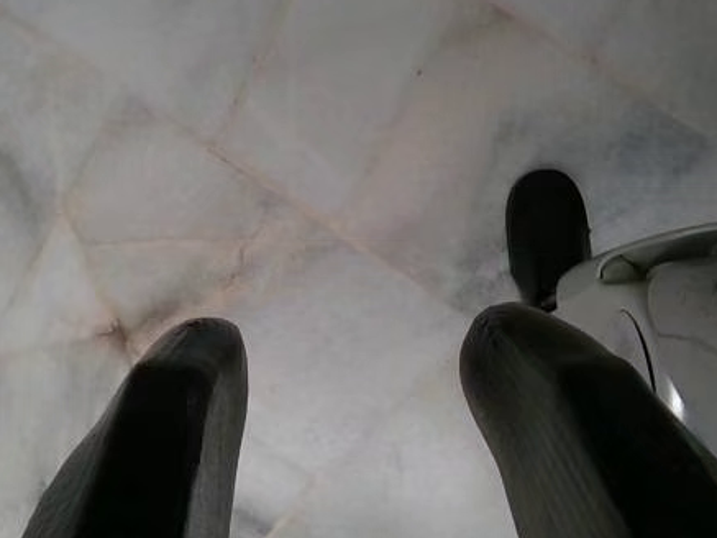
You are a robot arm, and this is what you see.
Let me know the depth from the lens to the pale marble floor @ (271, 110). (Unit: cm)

65.9

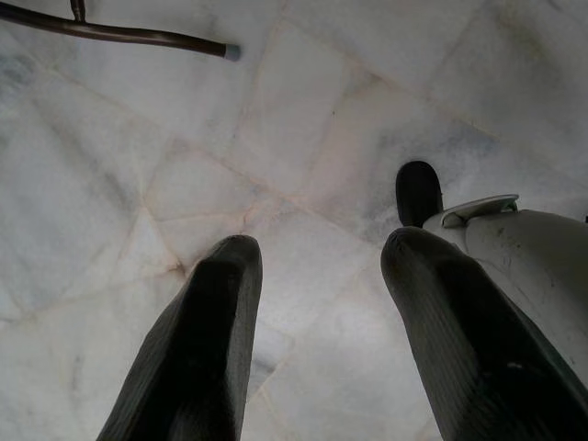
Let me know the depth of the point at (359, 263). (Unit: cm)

66.6

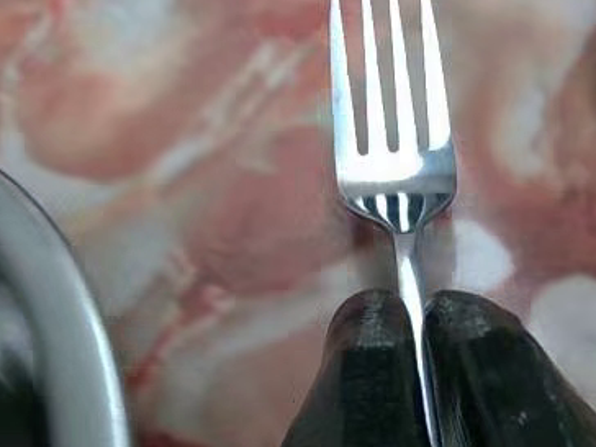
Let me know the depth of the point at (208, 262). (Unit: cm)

14.1

